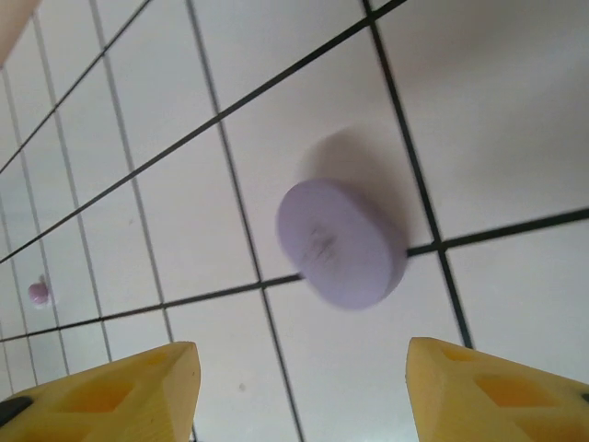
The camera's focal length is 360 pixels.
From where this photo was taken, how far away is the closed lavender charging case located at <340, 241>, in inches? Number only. 5.6
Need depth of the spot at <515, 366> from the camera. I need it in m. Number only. 0.072
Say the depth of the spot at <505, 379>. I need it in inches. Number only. 2.7
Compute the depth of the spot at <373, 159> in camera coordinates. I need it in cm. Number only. 15.9
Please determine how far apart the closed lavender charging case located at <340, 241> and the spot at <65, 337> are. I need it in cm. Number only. 36.0
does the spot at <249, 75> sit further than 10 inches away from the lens No.
